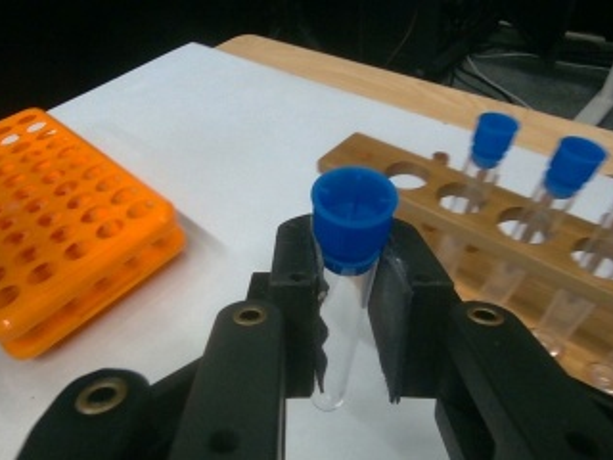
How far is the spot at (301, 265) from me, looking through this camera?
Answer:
0.076 m.
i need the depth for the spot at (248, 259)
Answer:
0.296 m.
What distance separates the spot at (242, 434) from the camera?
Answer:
0.047 m.
